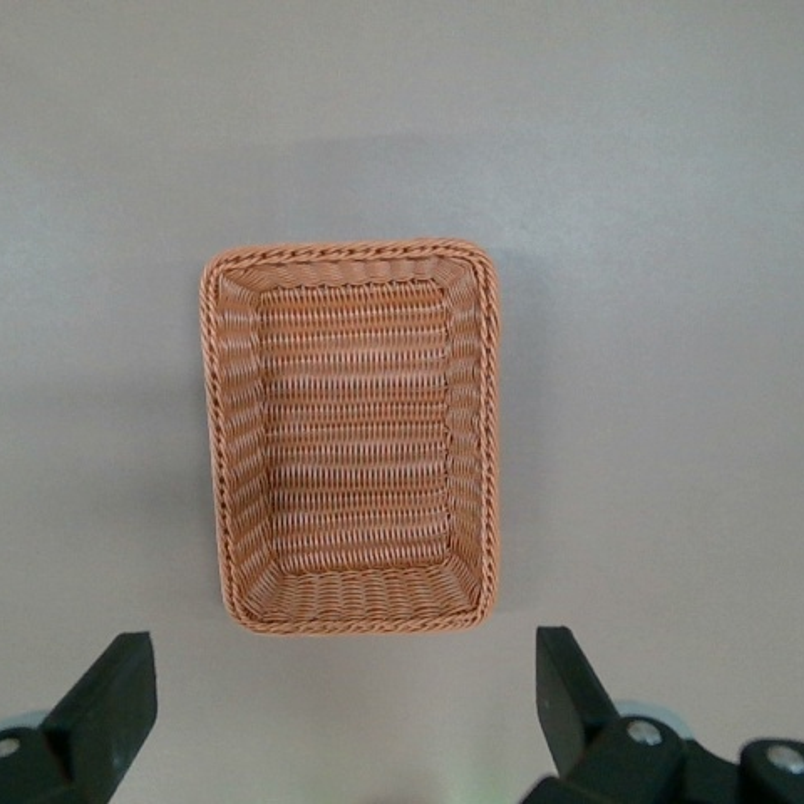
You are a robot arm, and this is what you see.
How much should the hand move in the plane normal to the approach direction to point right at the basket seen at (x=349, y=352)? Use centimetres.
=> left 2.2 and up 5.7
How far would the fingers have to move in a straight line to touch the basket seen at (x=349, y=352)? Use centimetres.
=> 44.9
